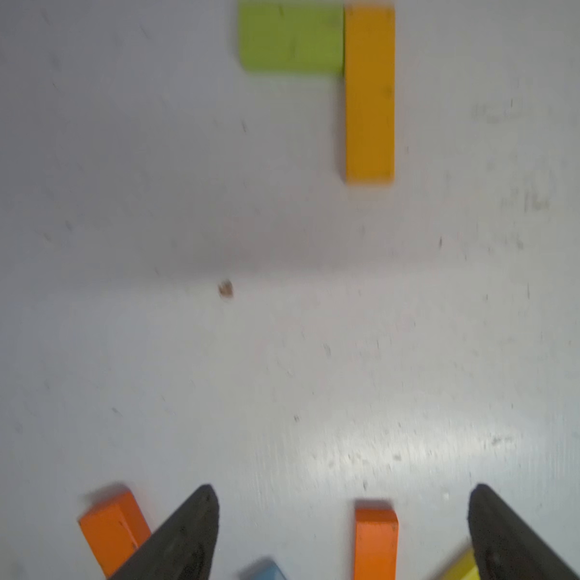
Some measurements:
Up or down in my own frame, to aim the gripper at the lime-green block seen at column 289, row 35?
In the gripper's own frame, the vertical direction toward the lime-green block seen at column 289, row 35 is up.
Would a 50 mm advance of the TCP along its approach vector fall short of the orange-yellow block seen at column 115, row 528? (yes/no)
Yes
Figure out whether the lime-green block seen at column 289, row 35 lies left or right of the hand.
From what I can see, left.
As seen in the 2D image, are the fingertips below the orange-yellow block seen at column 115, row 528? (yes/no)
No.
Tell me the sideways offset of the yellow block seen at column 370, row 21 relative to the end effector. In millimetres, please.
Probably 25 mm to the right.
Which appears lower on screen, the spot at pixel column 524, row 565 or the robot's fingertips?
In the photo, the spot at pixel column 524, row 565 appears lower than the robot's fingertips.
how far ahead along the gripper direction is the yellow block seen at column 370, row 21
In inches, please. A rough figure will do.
I'd say 7 in.
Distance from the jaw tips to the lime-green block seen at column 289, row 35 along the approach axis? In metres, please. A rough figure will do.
Something like 0.17 m.
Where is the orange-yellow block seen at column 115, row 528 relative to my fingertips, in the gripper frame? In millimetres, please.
You'd move 139 mm to the left, 129 mm down and 67 mm forward.
